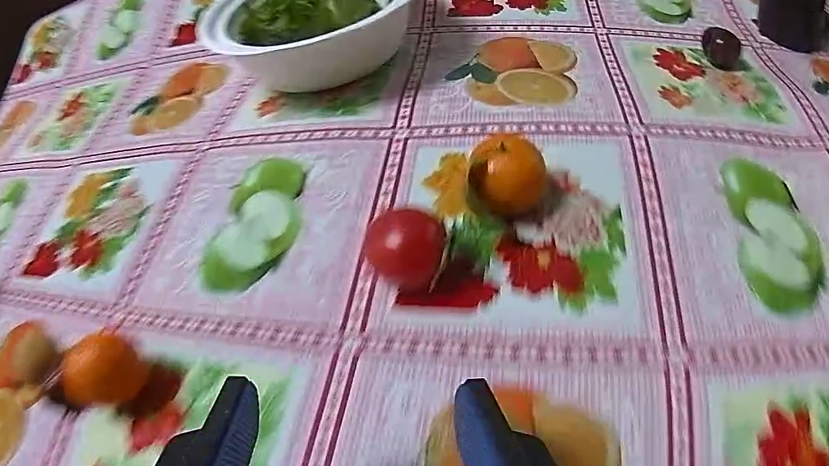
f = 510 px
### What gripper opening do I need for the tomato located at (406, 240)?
3.1 cm.

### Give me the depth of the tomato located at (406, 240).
18.6 cm.

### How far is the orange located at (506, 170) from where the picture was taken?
19.2 cm.

